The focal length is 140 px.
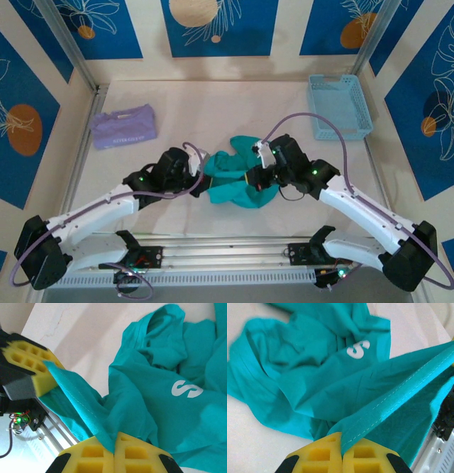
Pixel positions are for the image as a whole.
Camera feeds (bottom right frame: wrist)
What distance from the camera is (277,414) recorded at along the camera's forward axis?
0.629 ft

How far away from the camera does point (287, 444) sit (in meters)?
0.20

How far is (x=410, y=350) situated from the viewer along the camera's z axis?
15.09 inches

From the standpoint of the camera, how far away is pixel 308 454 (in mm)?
65

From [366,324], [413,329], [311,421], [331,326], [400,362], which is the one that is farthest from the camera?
[413,329]

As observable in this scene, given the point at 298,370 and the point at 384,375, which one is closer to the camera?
the point at 384,375

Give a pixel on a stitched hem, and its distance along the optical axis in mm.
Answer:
(394,398), 70 mm

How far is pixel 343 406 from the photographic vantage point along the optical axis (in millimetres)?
155

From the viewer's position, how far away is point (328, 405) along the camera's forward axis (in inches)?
6.19

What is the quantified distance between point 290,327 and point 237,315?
0.311 ft

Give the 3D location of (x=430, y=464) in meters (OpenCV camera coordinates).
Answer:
(0.196, 0.166, 0.300)

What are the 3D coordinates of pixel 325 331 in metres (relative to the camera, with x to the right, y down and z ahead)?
(-0.024, -0.090, 0.224)

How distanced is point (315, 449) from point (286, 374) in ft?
0.40

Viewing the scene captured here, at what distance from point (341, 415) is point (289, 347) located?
0.13 metres

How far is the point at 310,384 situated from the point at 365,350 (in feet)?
0.30

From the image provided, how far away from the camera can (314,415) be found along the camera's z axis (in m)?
0.16

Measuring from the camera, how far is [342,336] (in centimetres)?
22.5

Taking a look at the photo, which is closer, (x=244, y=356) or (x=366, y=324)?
(x=244, y=356)
